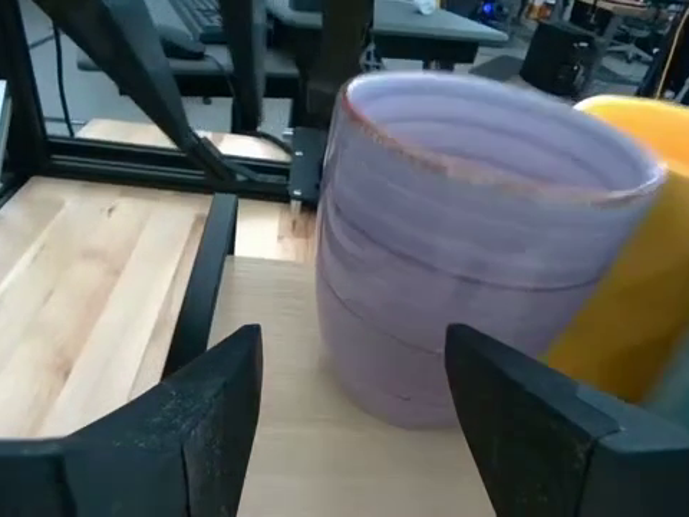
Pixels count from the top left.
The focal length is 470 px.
- the ribbed lavender mug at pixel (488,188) in-plane TCP correction (mm): right by 27, up by 34
- the ribbed lavender mug distance from lens (mm): 102
